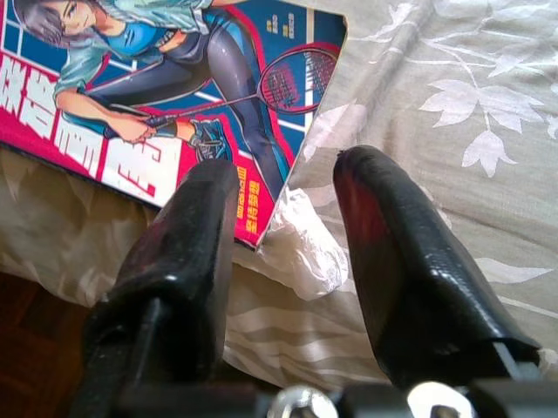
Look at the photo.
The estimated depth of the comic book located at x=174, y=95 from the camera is 19.9 cm.
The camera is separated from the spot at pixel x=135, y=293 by 6.4 cm.
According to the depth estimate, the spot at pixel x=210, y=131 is 19.5 cm from the camera.
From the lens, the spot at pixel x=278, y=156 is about 19.3 cm away.
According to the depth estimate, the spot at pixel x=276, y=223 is 19.0 cm from the camera.
